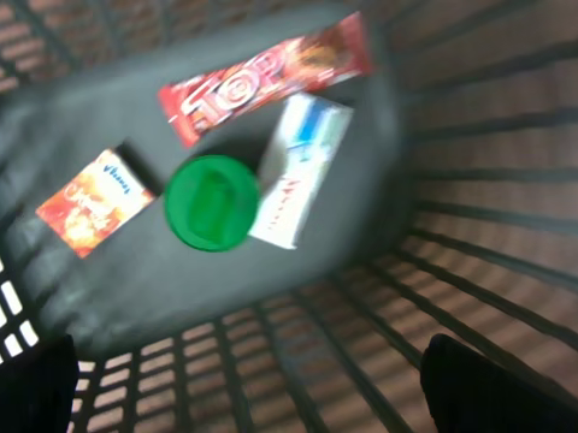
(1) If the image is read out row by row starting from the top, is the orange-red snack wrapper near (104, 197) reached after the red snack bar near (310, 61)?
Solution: yes
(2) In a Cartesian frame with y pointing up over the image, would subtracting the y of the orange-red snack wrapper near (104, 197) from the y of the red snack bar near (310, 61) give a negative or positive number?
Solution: positive
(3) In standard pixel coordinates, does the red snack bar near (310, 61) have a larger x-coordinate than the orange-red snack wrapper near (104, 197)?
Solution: yes
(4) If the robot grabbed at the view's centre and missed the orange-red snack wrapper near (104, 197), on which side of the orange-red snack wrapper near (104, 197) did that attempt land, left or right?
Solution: right
